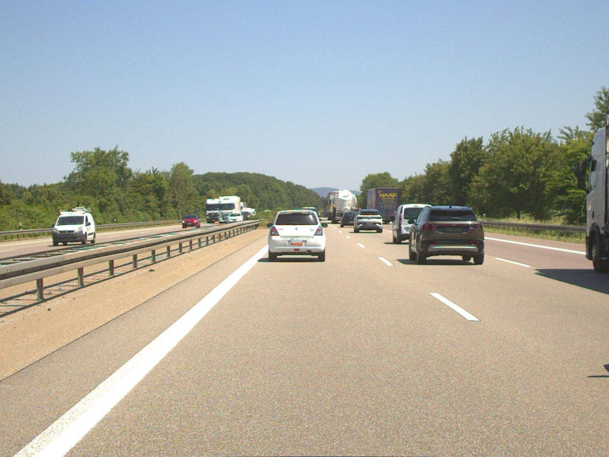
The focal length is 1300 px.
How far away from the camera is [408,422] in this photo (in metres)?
9.40

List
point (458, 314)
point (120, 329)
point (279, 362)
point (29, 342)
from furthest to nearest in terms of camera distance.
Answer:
point (458, 314) → point (120, 329) → point (29, 342) → point (279, 362)

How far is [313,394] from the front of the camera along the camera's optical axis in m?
10.8

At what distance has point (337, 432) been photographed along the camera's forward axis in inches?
357

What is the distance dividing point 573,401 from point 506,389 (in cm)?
78

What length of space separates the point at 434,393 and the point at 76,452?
3.35 m

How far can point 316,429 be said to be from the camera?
30.1 ft

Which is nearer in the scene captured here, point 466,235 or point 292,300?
point 292,300

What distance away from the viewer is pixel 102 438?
8.61 m

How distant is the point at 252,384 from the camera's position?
11.4 meters

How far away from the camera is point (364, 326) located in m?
17.1

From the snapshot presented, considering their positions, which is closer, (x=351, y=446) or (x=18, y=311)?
(x=351, y=446)

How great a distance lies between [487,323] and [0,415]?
910 cm

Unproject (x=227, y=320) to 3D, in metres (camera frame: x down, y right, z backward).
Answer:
(1.26, -1.06, -17.97)

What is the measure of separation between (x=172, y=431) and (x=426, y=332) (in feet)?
24.5

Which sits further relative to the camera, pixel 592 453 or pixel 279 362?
pixel 279 362

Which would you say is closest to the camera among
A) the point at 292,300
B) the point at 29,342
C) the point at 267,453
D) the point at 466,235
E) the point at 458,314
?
the point at 267,453

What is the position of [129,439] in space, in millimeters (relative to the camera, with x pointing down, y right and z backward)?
(1399, -1166, -8722)

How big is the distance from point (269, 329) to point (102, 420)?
284 inches

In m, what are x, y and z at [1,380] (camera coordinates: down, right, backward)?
(1.35, -2.72, -11.73)

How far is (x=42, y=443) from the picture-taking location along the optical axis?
8.52 metres

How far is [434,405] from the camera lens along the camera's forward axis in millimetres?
10155

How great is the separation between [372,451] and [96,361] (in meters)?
5.50
